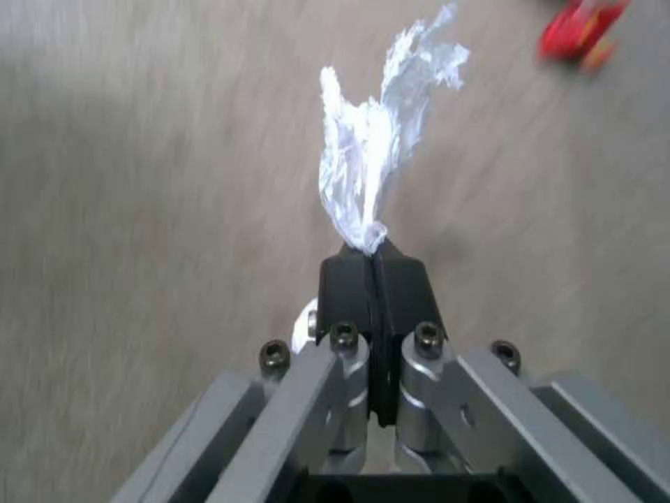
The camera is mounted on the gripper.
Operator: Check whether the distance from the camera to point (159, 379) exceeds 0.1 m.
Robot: Yes.
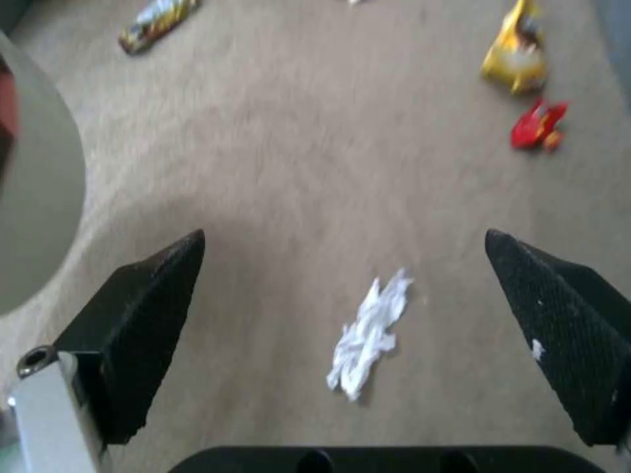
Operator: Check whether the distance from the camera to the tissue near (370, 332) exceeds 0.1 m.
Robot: Yes.
